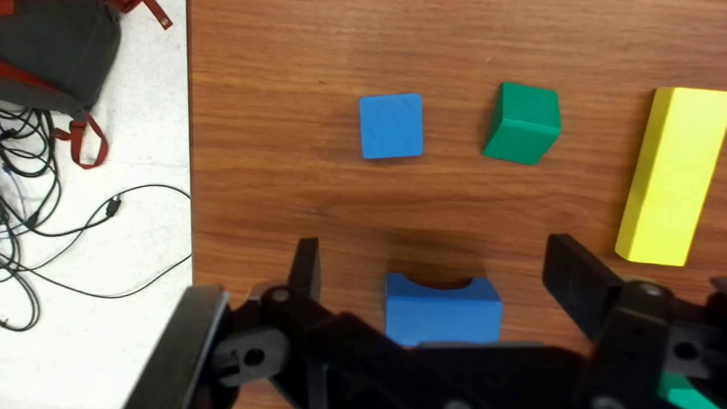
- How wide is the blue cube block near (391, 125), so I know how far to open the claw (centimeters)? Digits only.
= 2.9
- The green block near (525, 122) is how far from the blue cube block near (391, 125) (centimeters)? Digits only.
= 6.7
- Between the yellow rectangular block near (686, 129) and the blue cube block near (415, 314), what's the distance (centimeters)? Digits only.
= 16.0
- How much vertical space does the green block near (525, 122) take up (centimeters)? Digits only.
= 2.2
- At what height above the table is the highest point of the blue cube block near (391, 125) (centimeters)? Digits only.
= 3.3
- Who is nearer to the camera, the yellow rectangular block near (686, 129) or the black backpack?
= yellow rectangular block
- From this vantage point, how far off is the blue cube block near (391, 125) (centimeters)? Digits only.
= 19.7
